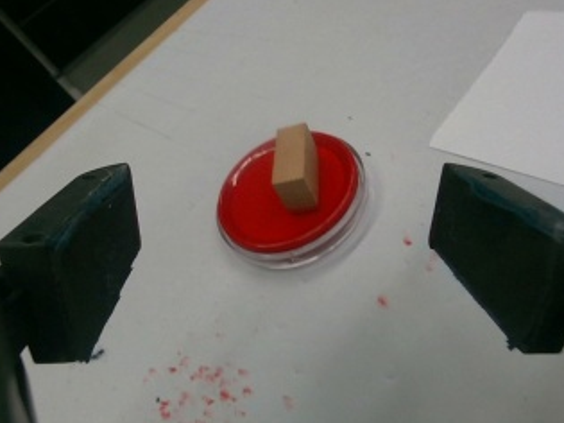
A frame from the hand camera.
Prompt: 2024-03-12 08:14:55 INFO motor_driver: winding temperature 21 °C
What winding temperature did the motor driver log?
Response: The logged winding temperature was 21 °C.

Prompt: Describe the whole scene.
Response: A shallow red dish with a clear rim sits on a pale table, with a light brown block on top of it. Dark gripper fingers reach in from the left and right, and red flecks dot the tabletop. A white sheet lies at the upper right, and the table's wood-coloured edge shows at the upper left.

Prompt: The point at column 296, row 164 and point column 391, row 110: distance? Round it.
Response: 8 centimeters

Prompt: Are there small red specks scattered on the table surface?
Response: Yes, small red specks are scattered on the table.

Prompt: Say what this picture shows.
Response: A tan block rests on a round red dish on a pale table, with two dark gripper fingers at the sides.

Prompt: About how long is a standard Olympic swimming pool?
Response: A standard Olympic swimming pool is 50 metres long.

